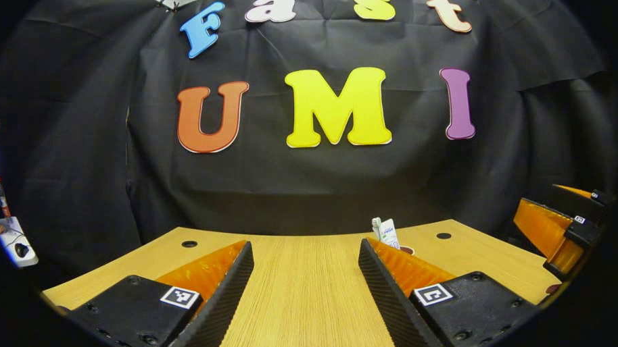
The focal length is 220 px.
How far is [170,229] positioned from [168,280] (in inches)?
22.04

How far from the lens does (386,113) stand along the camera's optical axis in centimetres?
47.9

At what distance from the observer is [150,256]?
1.179 ft

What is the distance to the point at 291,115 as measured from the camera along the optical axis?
473 millimetres

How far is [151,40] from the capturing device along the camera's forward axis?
43.3cm

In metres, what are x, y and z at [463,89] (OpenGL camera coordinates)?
(0.455, 0.265, -0.465)

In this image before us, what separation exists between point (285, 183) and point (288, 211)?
0.262 ft

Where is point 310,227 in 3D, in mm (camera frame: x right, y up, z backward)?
(4, -156, -529)

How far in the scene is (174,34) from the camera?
43.6 centimetres

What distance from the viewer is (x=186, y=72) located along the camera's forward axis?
0.46 m

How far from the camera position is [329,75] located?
1.490 feet

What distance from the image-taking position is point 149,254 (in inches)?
14.43

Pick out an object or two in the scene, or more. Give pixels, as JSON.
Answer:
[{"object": "toothbrush", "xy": [376, 227]}]

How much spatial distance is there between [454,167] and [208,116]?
2.194 feet

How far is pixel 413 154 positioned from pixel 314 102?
0.929 feet
